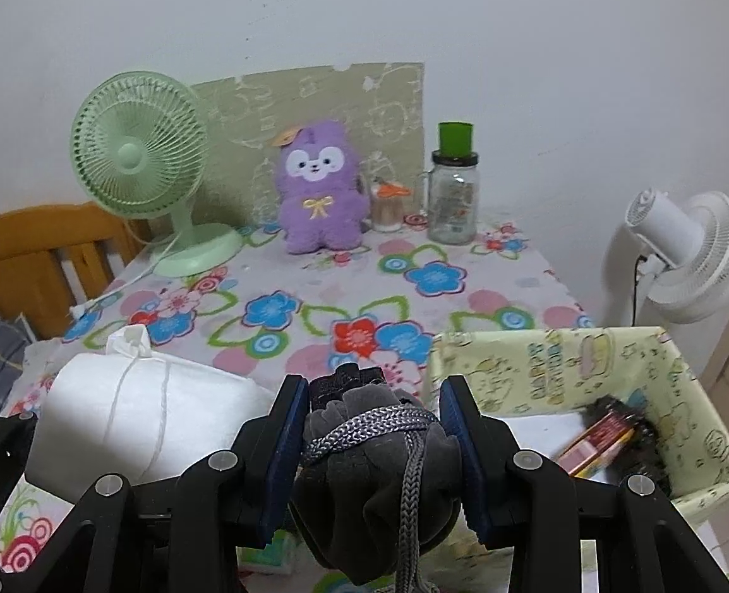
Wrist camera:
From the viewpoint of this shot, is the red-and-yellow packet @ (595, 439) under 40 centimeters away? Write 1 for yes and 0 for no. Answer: 1
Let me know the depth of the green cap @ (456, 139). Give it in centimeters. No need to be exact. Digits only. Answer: 52
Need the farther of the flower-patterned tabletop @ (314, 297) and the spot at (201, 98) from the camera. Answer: spot at (201, 98)
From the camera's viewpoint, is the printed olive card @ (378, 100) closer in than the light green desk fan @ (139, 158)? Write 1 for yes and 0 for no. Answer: 0
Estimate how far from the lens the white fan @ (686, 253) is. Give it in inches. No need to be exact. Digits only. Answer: 21
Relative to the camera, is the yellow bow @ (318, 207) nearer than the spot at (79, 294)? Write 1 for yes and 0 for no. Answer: 1
